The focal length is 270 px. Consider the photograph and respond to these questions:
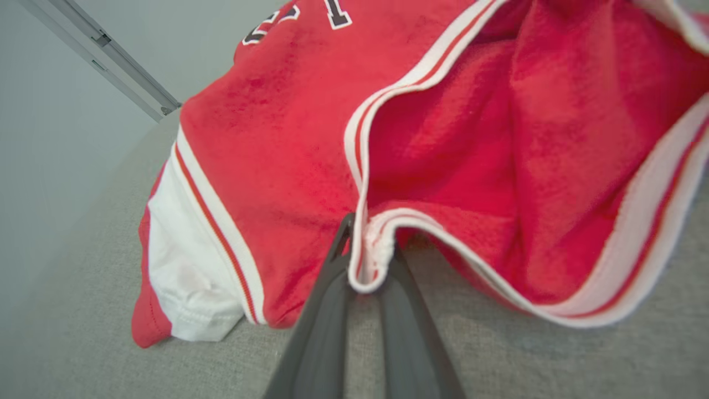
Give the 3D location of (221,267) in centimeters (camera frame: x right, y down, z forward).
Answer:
(-6.8, 3.5, 14.1)

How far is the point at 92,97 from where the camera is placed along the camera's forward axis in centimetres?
70.1

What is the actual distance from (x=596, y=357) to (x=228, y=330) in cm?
17.6

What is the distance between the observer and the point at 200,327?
0.511 ft

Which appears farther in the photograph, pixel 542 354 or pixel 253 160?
pixel 253 160

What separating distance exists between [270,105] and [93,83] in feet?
2.991

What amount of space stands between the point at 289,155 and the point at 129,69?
3.312ft

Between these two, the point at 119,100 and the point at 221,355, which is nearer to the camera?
the point at 221,355

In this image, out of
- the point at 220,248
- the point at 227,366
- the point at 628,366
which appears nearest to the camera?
the point at 628,366

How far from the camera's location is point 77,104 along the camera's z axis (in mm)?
671

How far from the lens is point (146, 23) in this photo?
0.693 m

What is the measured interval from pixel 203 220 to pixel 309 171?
0.196 feet

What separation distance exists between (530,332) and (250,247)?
0.122 meters

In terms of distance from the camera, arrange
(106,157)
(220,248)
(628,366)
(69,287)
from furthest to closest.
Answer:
1. (106,157)
2. (69,287)
3. (220,248)
4. (628,366)

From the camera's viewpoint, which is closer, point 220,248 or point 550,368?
point 550,368

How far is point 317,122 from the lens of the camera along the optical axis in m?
0.132

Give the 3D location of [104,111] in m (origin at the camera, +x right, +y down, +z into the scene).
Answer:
(-0.686, -0.241, 0.722)

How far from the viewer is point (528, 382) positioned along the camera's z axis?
0.313 ft

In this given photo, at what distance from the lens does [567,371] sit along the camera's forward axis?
0.092m

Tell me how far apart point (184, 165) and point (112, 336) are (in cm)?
18.8

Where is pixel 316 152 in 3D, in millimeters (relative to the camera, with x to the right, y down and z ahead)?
(-17, -22, 127)

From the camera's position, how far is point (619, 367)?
87 mm

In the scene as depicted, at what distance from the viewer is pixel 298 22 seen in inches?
5.69
